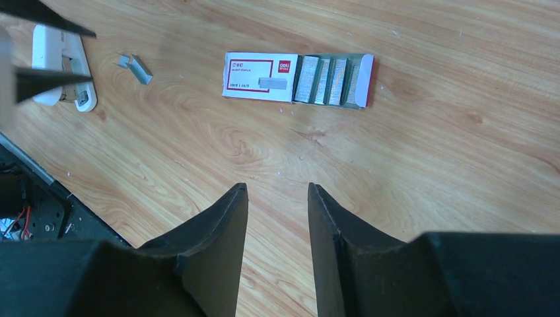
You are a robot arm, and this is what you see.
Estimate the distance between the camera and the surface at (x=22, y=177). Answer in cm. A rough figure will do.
The surface at (x=22, y=177) appears at a camera distance of 38 cm.
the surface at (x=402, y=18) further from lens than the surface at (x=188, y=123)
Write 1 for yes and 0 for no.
0
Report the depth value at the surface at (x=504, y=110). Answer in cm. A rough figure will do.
From where the picture was taken, the surface at (x=504, y=110) is about 18 cm away.
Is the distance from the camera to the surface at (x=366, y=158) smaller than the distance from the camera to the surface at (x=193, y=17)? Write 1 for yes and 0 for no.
1
